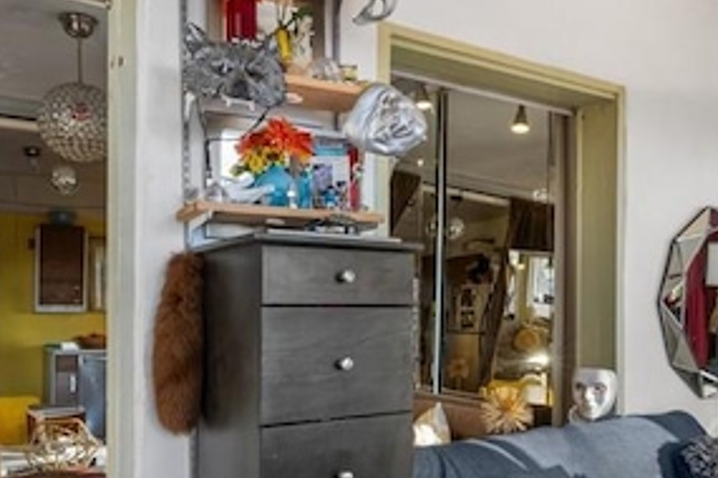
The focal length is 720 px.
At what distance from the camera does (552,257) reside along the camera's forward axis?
3232mm

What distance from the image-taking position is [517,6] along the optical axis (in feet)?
8.89

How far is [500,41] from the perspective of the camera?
264 cm

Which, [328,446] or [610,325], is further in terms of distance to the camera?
[610,325]

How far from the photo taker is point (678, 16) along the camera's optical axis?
3.21 meters

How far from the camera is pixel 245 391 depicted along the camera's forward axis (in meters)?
1.62

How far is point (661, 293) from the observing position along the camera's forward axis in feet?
9.87

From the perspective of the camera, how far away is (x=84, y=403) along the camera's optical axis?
666cm

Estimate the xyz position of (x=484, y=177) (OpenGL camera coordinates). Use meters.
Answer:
(0.57, 0.26, -3.24)

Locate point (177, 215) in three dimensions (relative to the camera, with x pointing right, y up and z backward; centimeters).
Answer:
(-46, 5, -201)

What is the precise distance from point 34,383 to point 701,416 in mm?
6246

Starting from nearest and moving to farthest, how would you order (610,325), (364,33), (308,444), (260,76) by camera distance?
(308,444) → (260,76) → (364,33) → (610,325)

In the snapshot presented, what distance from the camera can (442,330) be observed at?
3.06 metres

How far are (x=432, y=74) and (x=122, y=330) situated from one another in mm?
1453

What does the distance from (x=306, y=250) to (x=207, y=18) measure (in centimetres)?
86

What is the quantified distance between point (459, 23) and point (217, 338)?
140 centimetres

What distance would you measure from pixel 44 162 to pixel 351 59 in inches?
201

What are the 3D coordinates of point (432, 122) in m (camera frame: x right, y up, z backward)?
(0.32, 0.47, -3.09)

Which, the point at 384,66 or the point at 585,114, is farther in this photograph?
the point at 585,114

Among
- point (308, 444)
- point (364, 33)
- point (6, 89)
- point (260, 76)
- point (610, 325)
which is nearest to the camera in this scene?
point (308, 444)

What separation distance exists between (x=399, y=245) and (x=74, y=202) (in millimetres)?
6282

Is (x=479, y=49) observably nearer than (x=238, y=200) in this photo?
No

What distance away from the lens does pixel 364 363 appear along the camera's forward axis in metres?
1.66
